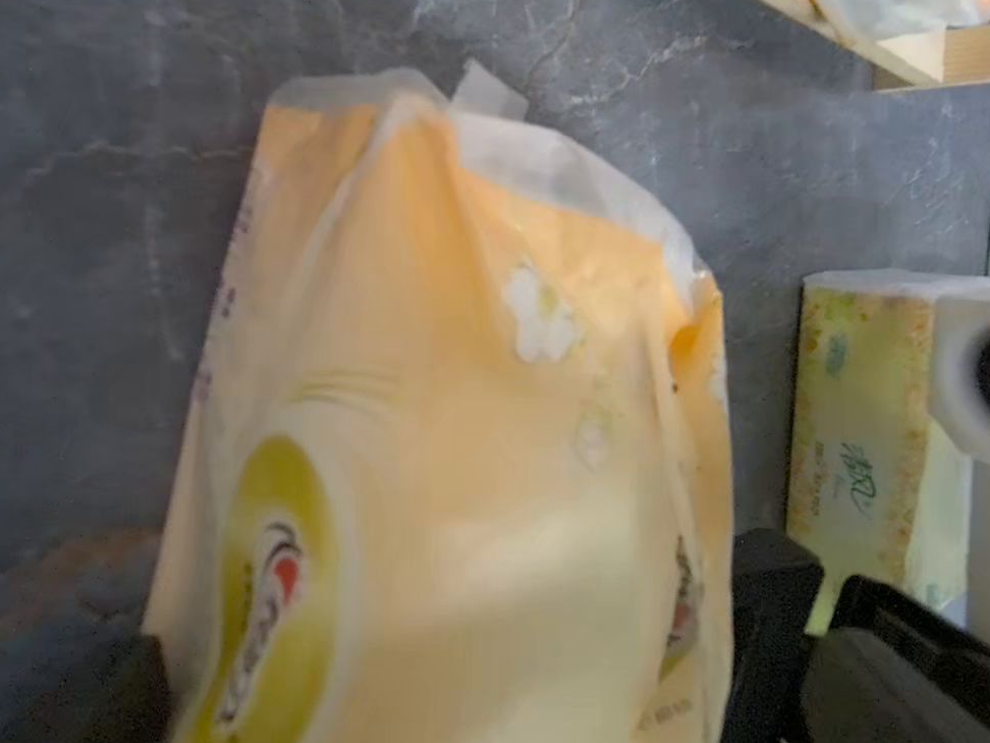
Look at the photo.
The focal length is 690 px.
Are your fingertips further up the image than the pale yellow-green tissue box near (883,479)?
No.

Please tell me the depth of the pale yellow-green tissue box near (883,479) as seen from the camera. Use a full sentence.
In this image, the depth of the pale yellow-green tissue box is roughly 23.2 centimetres.

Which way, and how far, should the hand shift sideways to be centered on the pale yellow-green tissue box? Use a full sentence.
The left/right gap between the gripper fingers and the pale yellow-green tissue box measures 13.9 centimetres right.

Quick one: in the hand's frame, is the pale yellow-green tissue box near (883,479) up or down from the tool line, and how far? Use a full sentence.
The TCP, moving up or down in the gripper's frame to center on the pale yellow-green tissue box near (883,479), needs to go 7.3 centimetres down.

